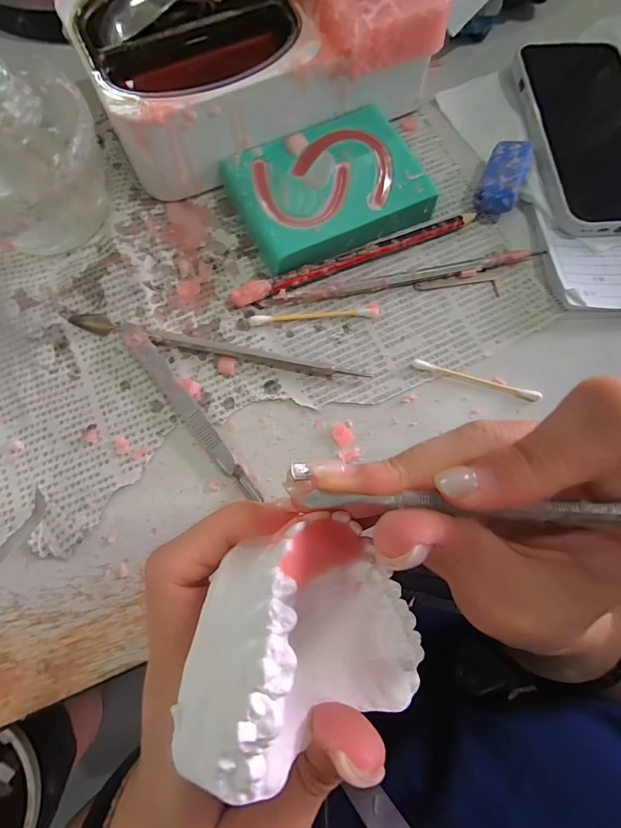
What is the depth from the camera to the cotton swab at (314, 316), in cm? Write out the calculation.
Opposite edges: (247, 323), (379, 310)
True size across the line of sight ≈ 7.6 cm
Apparent size = √((379 − 247)² + (323 − 310)²) = 133 px
Focal length ≈ 380 px
Distance from the camera = focal length × true size / apparent size = 380 × 7.6 / 133 = 21.7 cm
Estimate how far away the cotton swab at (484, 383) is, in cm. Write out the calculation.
Opposite edges: (410, 363), (542, 399)
True size across the line of sight ≈ 7.6 cm
Apparent size = √((542 − 410)² + (399 − 363)²) = 137 px
Distance from the camera = focal length × true size / apparent size = 380 × 7.6 / 137 = 21.1 cm
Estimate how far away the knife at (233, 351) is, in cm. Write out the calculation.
Opposite edges: (76, 314), (364, 378)
True size across the line of sight ≈ 16.2 cm
Apparent size = √((364 − 76)² + (378 − 314)²) = 295 px
Distance from the camera = focal length × true size / apparent size = 380 × 16.2 / 295 = 20.9 cm
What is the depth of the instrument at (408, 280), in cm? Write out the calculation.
Opposite edges: (274, 302), (541, 254)
True size across the line of sight ≈ 15.9 cm
Apparent size = √((541 − 274)² + (302 − 254)²) = 271 px
Distance from the camera = focal length × true size / apparent size = 380 × 15.9 / 271 = 22.3 cm
